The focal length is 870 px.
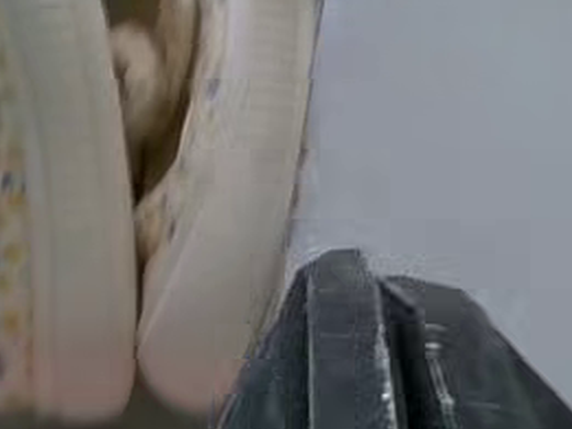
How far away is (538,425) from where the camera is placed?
0.064 meters

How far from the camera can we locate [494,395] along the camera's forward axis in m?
0.066

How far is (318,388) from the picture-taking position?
66mm

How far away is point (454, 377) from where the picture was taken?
6.7 cm
